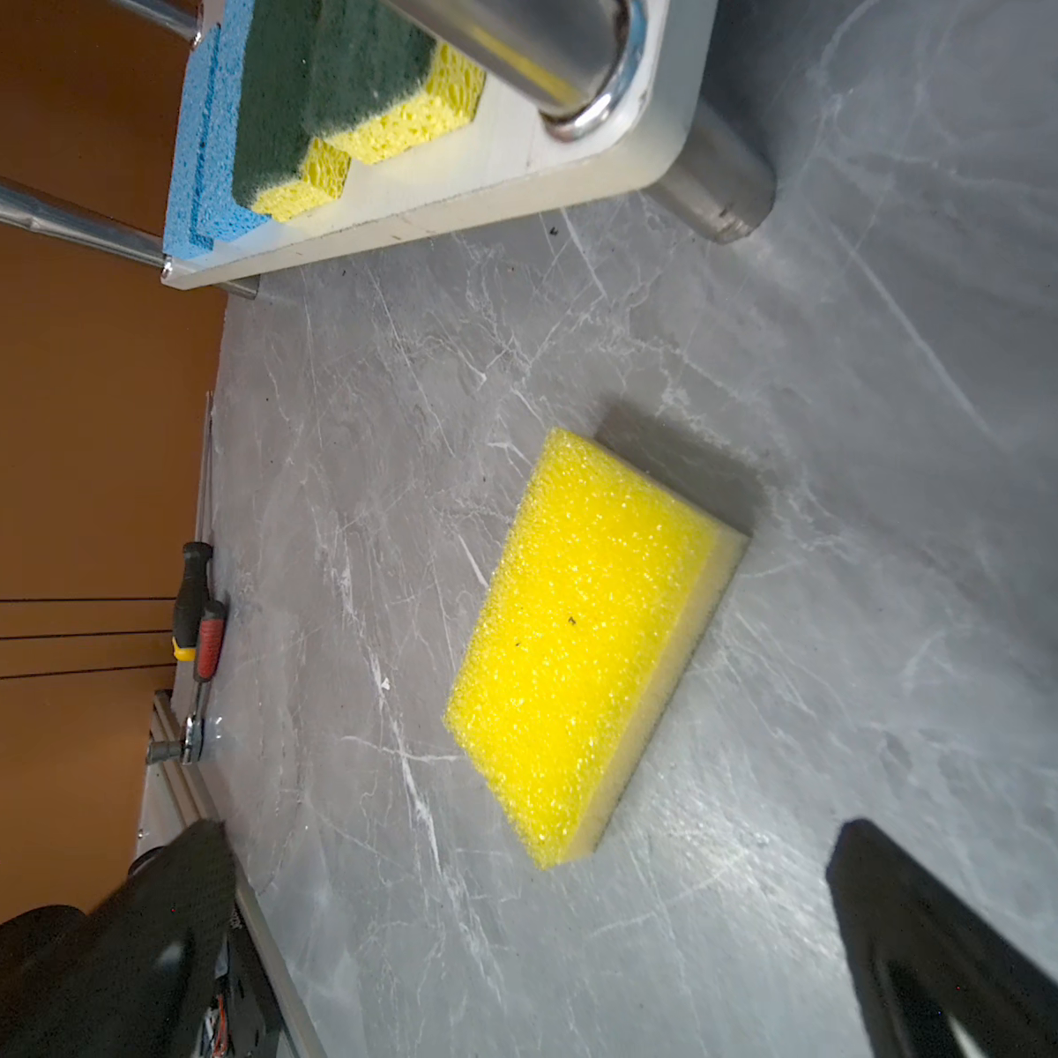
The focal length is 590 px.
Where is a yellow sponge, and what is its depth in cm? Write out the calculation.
Position in the image: (614, 570)
Edges: (494, 794), (652, 481)
Apparent size = √((652 − 494)² + (794 − 481)²) = 351 px
Physical size ≈ 11.2 cm
Depth = focal length × physical size / apparent size = 590 × 11.2 / 351 = 18.8 cm
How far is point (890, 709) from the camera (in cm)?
13.7
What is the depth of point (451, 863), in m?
0.252
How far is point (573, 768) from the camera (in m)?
0.176
